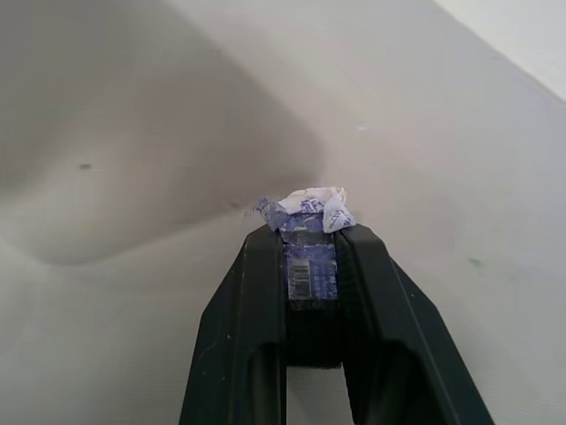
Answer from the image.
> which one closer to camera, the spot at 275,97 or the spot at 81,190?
Weighing the spot at 275,97 against the spot at 81,190 for camera distance, the nearer is the spot at 81,190.
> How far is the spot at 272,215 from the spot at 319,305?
The distance from the spot at 272,215 to the spot at 319,305 is 0.025 m.
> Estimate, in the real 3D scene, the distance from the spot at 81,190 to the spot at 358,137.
The real-world distance between the spot at 81,190 and the spot at 358,137 is approximately 0.096 m.
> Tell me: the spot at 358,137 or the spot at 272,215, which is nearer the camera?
Weighing the spot at 358,137 against the spot at 272,215 for camera distance, the nearer is the spot at 272,215.
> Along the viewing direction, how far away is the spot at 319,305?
The spot at 319,305 appears at a camera distance of 0.074 m.
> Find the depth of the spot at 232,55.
The spot at 232,55 has a depth from the camera of 0.146 m.
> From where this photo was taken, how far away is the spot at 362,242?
The distance from the camera to the spot at 362,242 comes out to 0.075 m.
